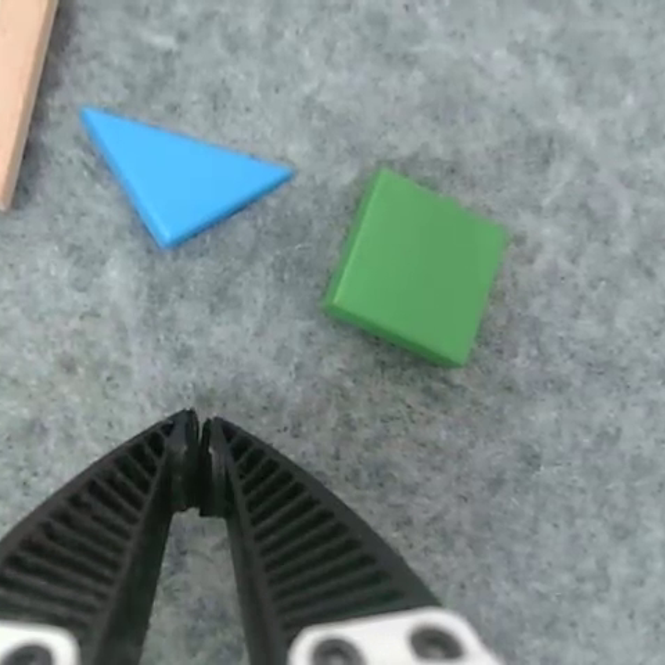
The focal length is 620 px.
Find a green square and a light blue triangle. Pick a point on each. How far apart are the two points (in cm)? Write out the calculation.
Green square: at (420, 262), depth: about 14.5 cm
Light blue triangle: at (183, 183), depth: about 13.7 cm
Gap in the image plane: about 5.7 cm
Depth gap = 14.5 - 13.7 = 0.8 cm
Straight-line distance = sqrt(gap in the image plane^2 + depth gap^2) = sqrt(5.7^2 + 0.8^2) = 5.8 cm
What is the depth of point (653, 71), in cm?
17.7
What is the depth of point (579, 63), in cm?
17.2
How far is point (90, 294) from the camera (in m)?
0.139
